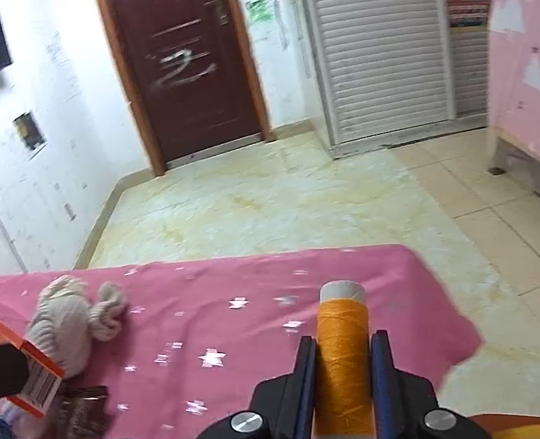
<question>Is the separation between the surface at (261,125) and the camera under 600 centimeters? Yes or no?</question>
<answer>yes</answer>
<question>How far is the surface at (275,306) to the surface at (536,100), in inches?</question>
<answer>approx 58.5 inches</answer>
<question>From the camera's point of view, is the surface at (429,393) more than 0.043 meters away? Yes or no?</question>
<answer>yes</answer>
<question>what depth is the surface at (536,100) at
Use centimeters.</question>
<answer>It's roughly 122.1 centimeters from the lens.</answer>
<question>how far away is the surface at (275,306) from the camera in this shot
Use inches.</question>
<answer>The camera is 10.8 inches from the surface at (275,306).</answer>
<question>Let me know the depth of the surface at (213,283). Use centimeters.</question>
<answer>31.5 centimeters or so.</answer>
